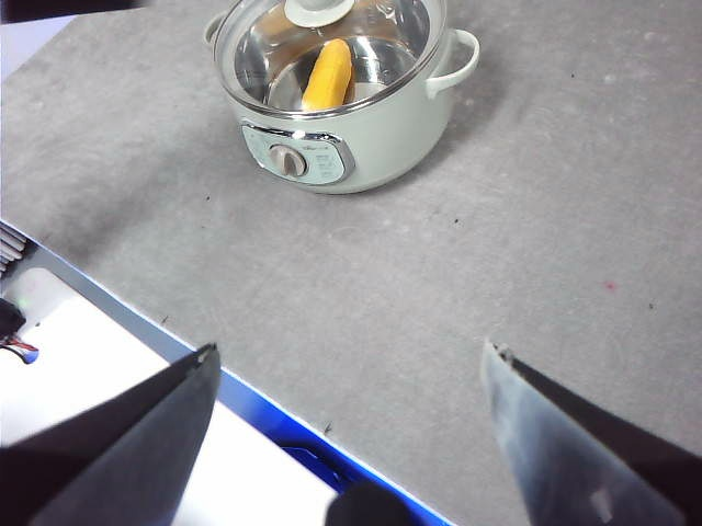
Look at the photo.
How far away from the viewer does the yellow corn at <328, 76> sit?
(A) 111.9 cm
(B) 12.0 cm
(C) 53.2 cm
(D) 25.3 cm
C
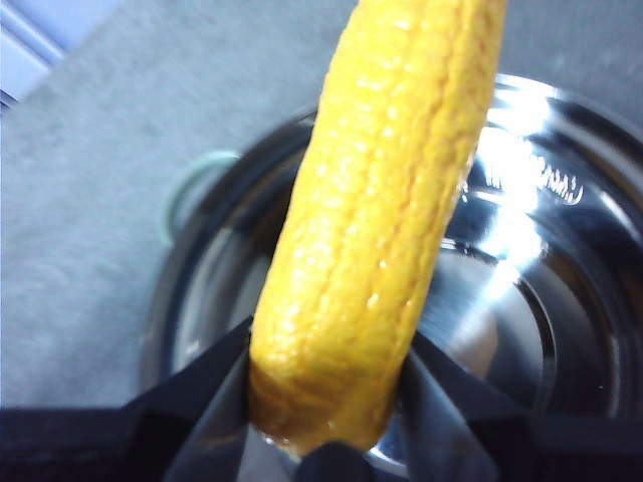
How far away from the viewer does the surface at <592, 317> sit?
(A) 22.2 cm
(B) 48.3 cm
A
